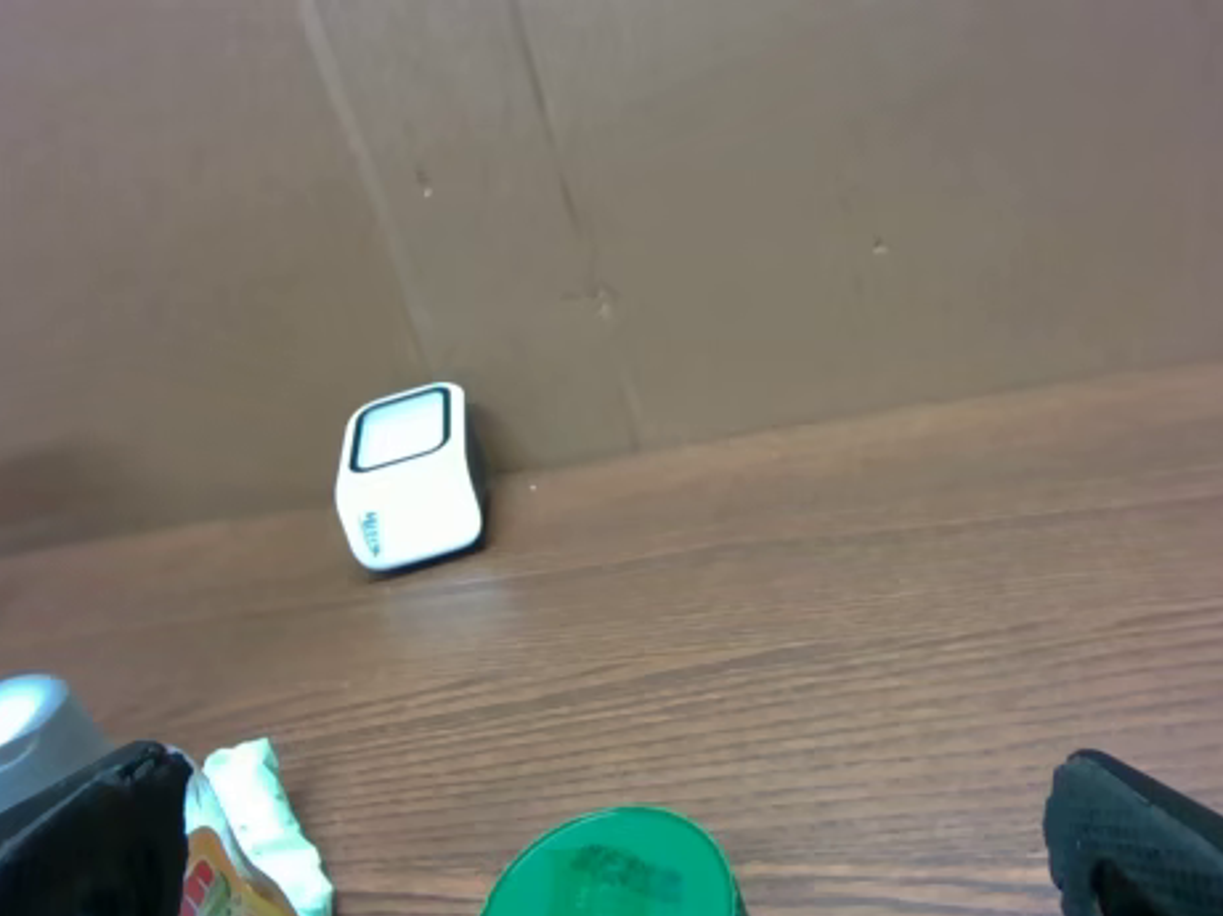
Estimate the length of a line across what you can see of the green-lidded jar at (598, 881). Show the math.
Physical size ≈ 6.2 cm
Opposite edges: (497, 881), (736, 881)
Size in pixels = 736 - 497 = 239 px
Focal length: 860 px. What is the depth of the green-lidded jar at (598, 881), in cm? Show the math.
Distance = focal length * physical size / size in pixels = 860 * 6.2 / 239 = 22.3 cm
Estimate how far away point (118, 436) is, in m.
0.77
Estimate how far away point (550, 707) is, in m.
0.41
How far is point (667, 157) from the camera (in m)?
0.56
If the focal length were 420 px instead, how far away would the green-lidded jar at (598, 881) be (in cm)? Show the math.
Distance = focal length * physical size / size in pixels = 420 * 6.2 / 239 = 10.9 cm
